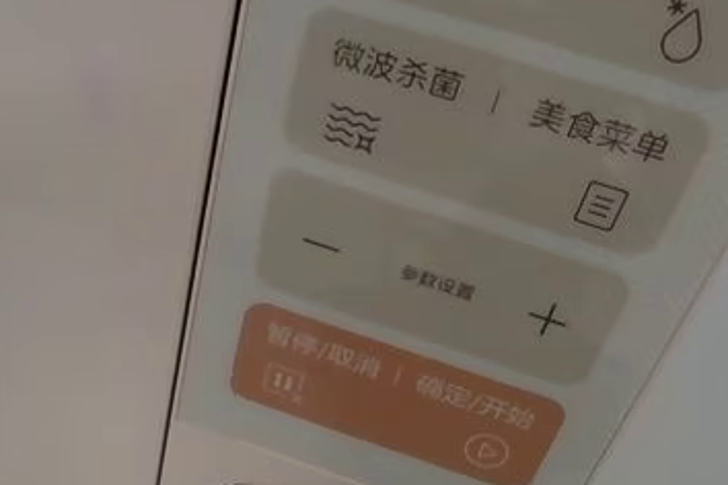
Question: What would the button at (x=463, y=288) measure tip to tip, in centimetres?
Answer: roughly 5.8 cm

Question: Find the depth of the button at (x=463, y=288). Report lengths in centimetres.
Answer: roughly 13.2 cm

